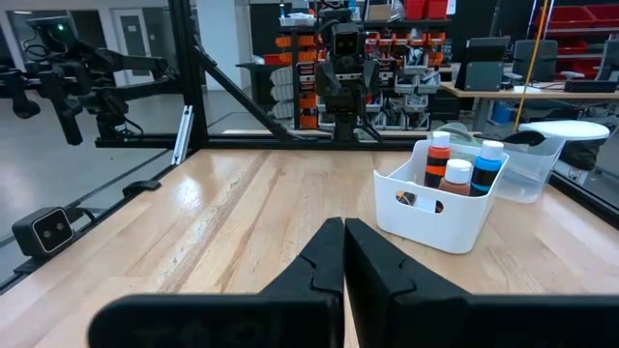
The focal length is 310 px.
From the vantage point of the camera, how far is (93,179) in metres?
2.668

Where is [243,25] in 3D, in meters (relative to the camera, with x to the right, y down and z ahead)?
(-0.985, -2.175, 4.520)

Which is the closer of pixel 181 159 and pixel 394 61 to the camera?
pixel 181 159

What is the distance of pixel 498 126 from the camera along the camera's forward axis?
12.112 ft

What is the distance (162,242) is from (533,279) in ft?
1.446

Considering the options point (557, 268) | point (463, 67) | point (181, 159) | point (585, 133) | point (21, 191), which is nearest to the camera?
point (557, 268)

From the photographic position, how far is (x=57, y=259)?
37.6 cm

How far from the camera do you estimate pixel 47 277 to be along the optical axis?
345 mm

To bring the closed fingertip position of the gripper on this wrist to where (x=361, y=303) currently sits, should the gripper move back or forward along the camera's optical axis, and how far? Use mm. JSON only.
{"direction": "back", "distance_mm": 29}

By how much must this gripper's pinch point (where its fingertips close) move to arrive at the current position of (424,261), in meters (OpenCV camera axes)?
(0.121, 0.082, 0.254)

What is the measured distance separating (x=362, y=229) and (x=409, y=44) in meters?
2.278

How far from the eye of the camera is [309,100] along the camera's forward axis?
274.6cm

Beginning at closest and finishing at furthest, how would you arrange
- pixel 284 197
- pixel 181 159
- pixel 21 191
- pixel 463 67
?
pixel 284 197 < pixel 181 159 < pixel 463 67 < pixel 21 191

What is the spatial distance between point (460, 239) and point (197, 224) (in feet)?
1.136

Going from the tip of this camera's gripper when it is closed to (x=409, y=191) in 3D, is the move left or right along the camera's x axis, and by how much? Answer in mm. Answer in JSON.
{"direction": "right", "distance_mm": 107}

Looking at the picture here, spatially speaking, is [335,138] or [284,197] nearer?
[284,197]

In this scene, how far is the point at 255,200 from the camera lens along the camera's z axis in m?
0.516

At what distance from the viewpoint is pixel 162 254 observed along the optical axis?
15.07 inches

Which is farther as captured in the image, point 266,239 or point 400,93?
point 400,93

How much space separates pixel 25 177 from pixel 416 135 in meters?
3.395

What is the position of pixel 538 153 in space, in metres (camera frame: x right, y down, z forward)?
(0.408, -0.040, 0.557)

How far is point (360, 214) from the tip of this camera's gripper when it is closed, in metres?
0.369

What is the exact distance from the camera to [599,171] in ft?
8.677

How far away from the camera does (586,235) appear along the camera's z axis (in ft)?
1.338

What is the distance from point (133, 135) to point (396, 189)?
72.3cm

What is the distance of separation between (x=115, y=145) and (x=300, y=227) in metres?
0.621

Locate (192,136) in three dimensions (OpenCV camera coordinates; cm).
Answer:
(-28.5, -9.3, 75.2)
